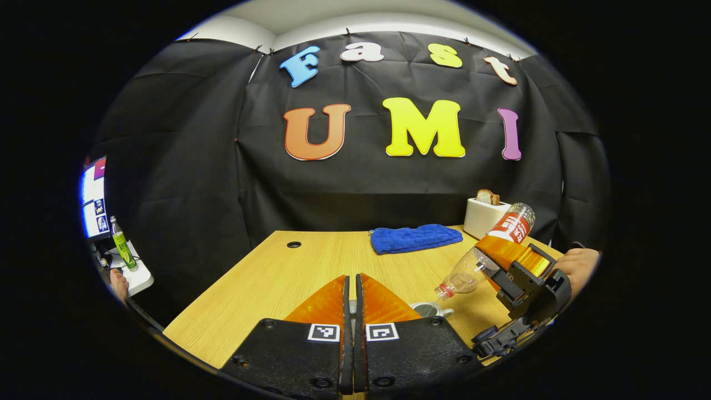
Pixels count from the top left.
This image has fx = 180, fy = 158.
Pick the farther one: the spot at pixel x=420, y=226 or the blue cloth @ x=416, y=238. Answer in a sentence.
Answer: The spot at pixel x=420, y=226 lies farther out.
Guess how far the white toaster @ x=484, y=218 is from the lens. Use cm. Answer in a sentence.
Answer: I'd estimate 50.6cm.
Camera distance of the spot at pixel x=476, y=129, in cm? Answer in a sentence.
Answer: That's 56.3cm.
